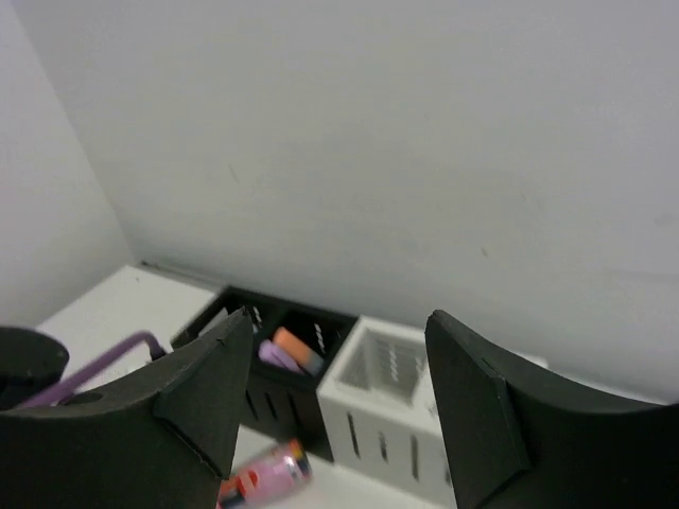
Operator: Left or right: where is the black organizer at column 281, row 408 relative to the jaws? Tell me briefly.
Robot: My answer: left.
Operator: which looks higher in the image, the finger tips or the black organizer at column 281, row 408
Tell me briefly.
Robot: In the image, the finger tips appear higher than the black organizer at column 281, row 408.
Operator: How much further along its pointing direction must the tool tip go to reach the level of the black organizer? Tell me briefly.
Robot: 87 mm from the fingertips.
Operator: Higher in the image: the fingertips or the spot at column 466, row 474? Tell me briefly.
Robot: In the image, the fingertips appear higher than the spot at column 466, row 474.
